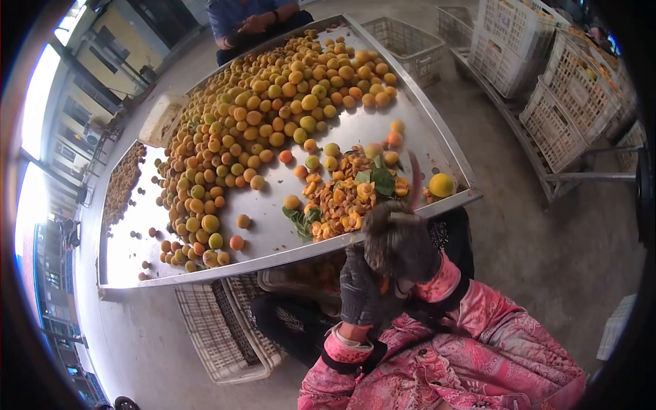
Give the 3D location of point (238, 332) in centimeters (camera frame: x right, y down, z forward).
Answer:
(-45.0, 66.1, 77.3)

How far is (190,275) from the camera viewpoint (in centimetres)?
44.9

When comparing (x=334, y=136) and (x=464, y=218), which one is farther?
(x=334, y=136)

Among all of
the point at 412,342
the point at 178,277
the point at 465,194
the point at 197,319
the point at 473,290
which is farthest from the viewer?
the point at 197,319

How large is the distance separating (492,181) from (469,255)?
555 millimetres

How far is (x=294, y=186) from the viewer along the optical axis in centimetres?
53.3

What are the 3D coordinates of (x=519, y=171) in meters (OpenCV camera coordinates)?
(0.837, -0.106, 0.652)

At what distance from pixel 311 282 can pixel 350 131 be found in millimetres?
531

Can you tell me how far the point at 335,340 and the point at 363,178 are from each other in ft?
1.058

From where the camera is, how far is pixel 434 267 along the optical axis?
0.786 ft

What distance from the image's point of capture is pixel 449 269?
0.243 m

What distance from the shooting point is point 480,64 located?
2.275 ft

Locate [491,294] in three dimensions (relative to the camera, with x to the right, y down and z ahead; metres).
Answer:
(0.246, 0.154, 0.229)

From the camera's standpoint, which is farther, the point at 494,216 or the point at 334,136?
the point at 494,216

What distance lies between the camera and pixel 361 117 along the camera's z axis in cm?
56.7

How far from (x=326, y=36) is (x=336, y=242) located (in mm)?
905

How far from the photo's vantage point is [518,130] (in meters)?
0.614

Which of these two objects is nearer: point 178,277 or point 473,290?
point 473,290

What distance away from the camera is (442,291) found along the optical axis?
240 millimetres

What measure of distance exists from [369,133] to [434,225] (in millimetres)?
286

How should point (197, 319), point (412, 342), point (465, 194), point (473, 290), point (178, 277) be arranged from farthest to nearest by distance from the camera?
point (197, 319) → point (178, 277) → point (465, 194) → point (412, 342) → point (473, 290)

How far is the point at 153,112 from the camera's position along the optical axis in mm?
761

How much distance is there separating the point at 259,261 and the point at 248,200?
20.5cm
